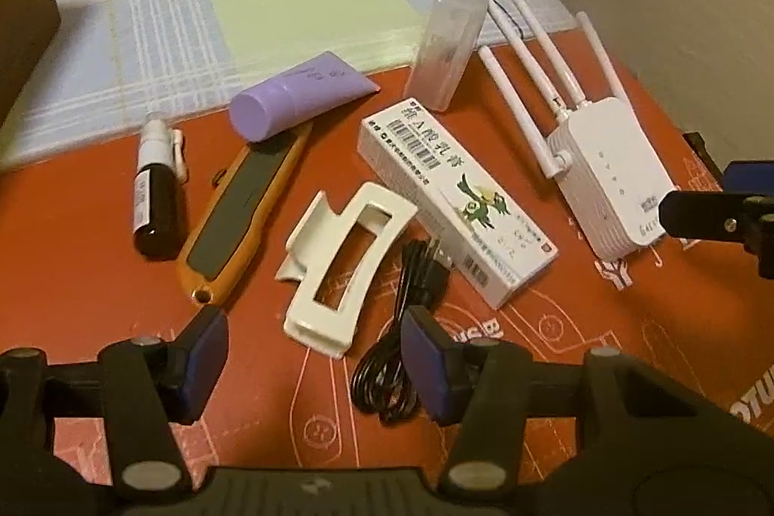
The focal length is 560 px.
Which way would a fan aimed from the purple tube at the dark bottle at (159, 194) push the air, left or right as seen by the camera? -> left
Spin the picture a full turn in its own plane. Which side of the purple tube is the dark bottle at (159, 194) on then, left or right? -> left
Viewing this photo on a small screen that starts at the top and scrolls down, which of the dark bottle at (159, 194) or the purple tube comes into view last? -> the dark bottle
